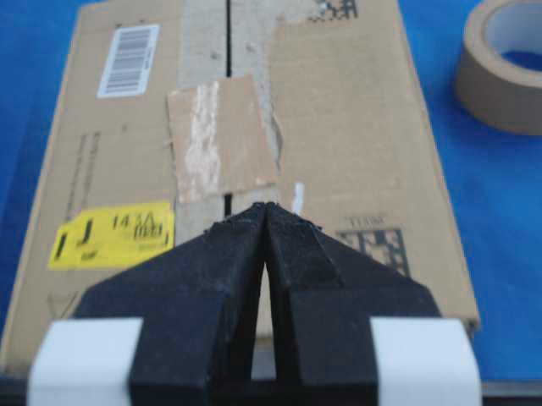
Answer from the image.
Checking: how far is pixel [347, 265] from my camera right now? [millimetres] Approx. 89 mm.
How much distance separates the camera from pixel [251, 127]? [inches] Approx. 11.3 in.
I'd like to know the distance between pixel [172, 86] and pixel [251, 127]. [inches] Approx. 2.4 in.
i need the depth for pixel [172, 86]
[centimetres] Approx. 31.3 cm.
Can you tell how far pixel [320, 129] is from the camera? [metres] Approx. 0.281 m.
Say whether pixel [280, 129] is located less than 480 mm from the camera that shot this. Yes.
